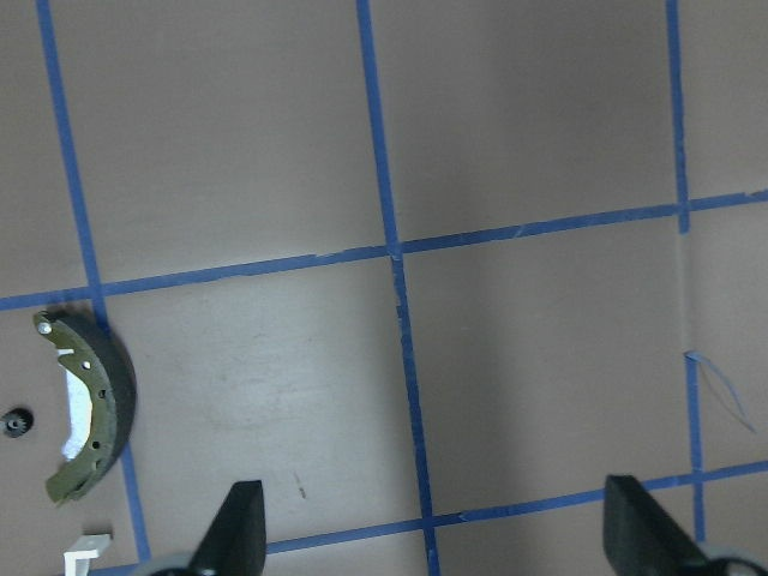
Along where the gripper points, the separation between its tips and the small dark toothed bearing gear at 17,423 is 27.5 cm.
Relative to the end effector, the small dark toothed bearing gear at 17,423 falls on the left.
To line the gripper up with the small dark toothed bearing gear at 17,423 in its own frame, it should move 31.1 cm left and 8.1 cm down.
